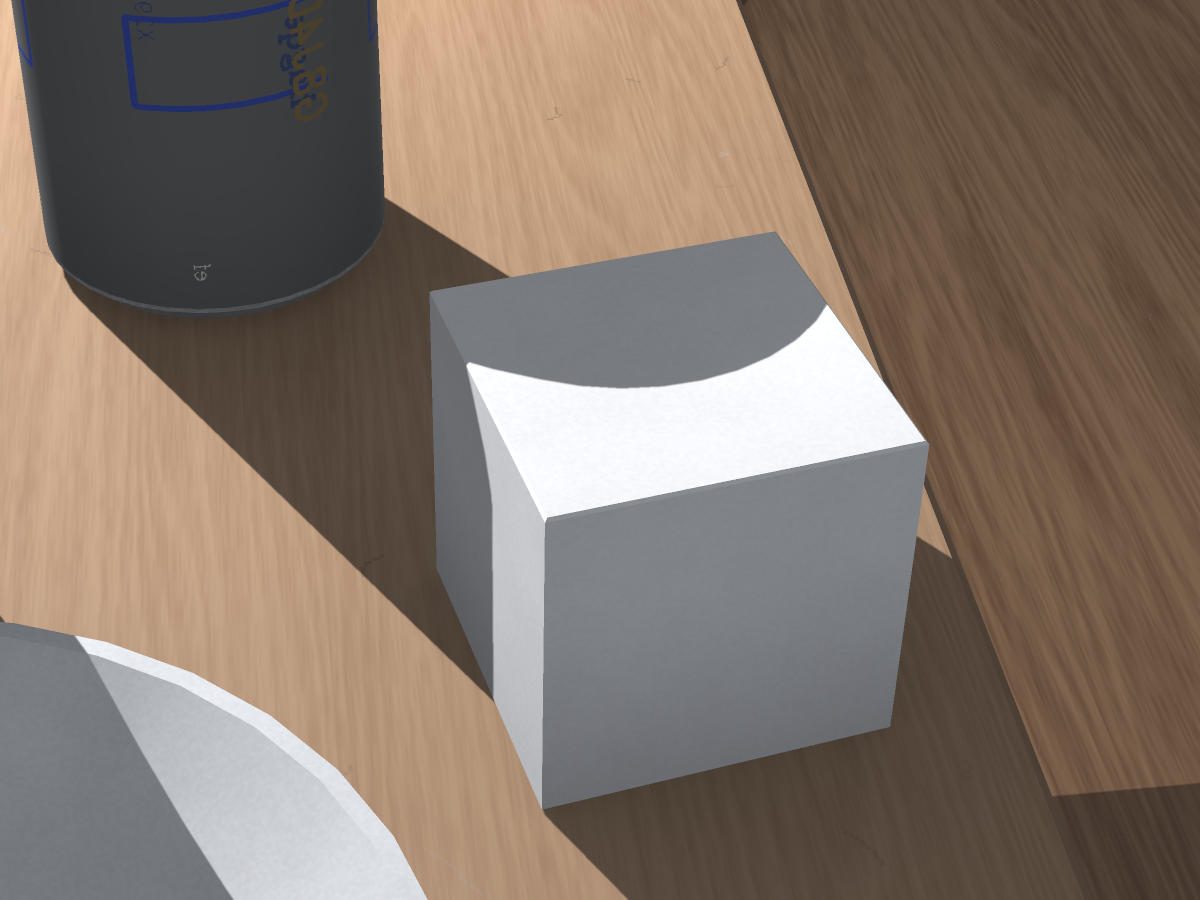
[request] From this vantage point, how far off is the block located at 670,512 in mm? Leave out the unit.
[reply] 323
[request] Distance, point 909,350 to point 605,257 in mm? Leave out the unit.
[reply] 1615
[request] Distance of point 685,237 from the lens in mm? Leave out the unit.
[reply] 472
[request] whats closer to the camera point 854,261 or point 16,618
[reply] point 16,618
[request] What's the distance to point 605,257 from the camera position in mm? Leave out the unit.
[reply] 466
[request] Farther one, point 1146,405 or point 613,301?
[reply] point 1146,405
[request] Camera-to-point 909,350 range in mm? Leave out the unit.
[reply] 2058
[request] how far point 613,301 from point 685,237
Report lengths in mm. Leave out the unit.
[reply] 119
